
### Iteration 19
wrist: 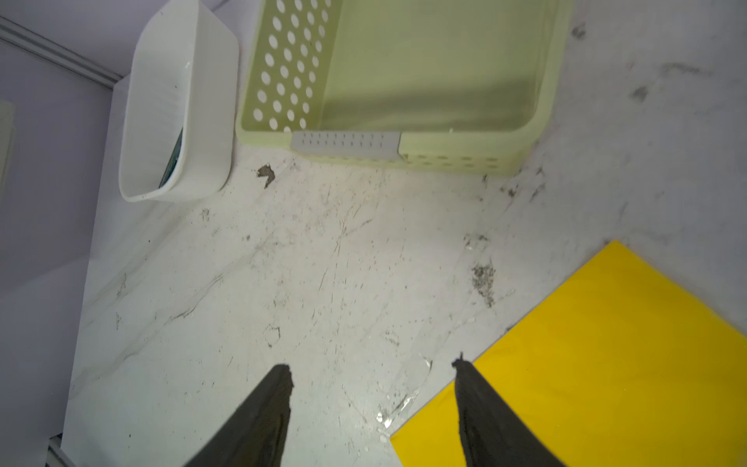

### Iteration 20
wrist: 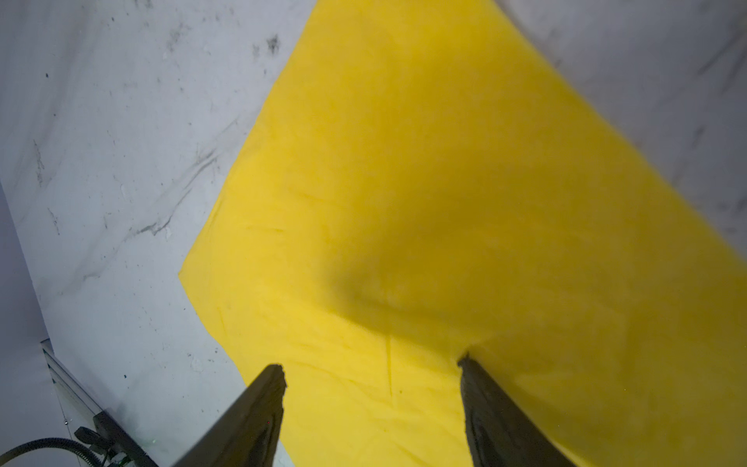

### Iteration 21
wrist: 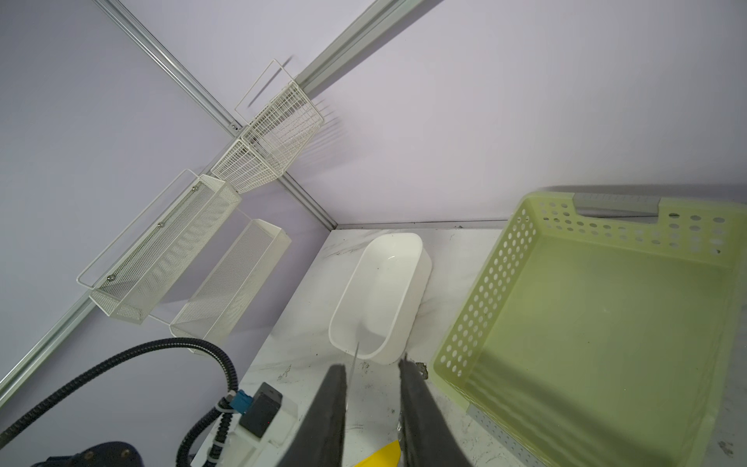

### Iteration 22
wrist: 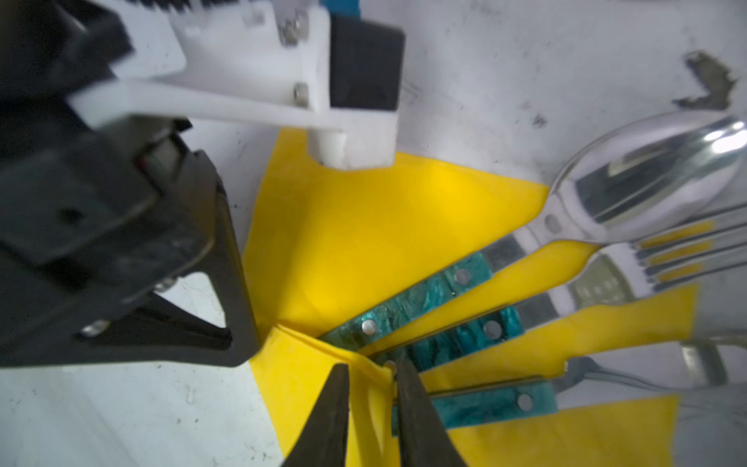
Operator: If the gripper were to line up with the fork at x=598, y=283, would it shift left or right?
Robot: right
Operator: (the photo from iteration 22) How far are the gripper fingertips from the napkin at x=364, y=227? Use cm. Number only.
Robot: 6.2
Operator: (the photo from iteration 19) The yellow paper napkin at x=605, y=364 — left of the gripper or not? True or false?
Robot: False.
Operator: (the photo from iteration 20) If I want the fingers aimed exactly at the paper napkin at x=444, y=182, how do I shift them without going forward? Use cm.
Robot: 2.5 to the right, 6.2 up
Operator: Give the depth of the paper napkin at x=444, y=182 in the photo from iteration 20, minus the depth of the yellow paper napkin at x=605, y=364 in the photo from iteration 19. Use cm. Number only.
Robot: -6.7
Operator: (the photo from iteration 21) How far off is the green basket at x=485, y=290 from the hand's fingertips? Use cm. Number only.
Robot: 32.6
